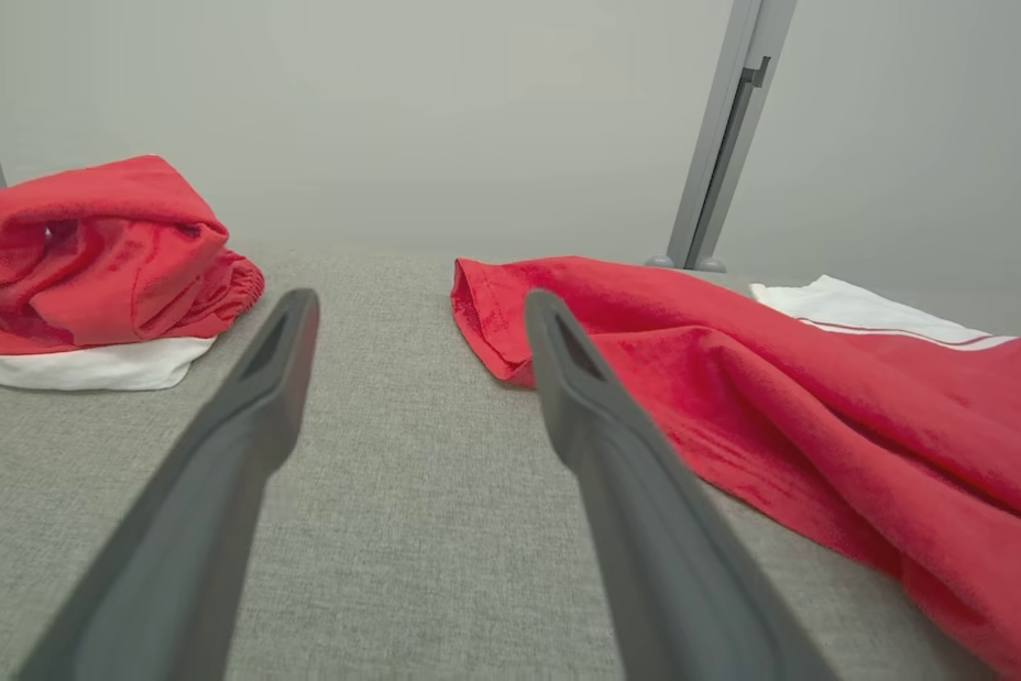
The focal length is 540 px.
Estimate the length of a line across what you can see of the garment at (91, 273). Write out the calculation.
Real size ≈ 12.3 cm
Edge pixels: (71, 170), (115, 388)
Size in pixels = sqrt((115 - 71)^2 + (388 - 170)^2) = 222 px
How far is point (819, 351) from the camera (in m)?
0.254
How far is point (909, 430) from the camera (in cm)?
22.2
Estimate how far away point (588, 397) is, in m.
0.079
